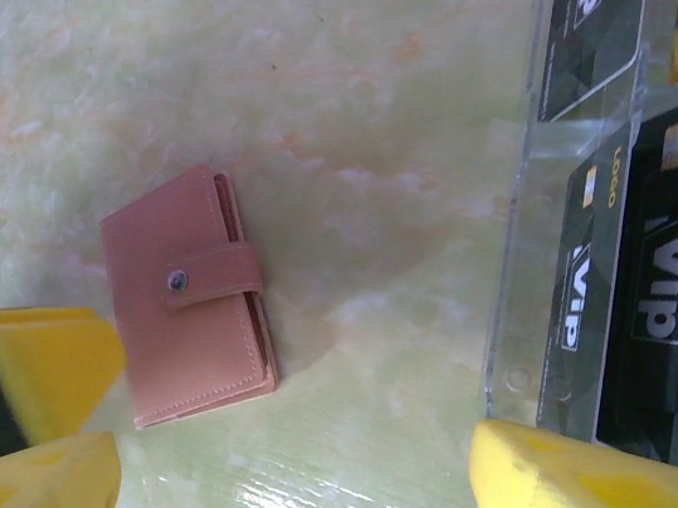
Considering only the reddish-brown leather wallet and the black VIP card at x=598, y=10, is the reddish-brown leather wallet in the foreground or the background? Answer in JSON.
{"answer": "the background"}

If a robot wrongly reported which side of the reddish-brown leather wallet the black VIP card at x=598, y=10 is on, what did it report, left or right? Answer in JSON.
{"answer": "left"}

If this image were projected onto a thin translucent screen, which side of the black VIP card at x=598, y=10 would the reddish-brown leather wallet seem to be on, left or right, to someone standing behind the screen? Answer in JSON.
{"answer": "right"}

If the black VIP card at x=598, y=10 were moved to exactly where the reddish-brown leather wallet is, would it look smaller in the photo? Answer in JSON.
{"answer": "yes"}

